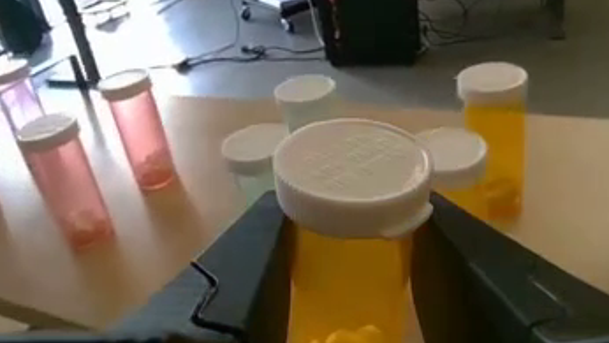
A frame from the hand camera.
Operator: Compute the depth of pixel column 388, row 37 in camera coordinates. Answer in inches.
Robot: 107.9
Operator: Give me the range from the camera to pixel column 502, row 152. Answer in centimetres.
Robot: 23.5
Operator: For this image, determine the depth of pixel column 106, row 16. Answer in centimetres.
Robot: 409.6
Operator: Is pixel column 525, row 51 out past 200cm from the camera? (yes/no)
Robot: Yes.
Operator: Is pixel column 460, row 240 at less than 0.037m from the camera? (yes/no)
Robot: No.
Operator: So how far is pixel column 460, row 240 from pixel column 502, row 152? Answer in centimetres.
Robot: 16.3
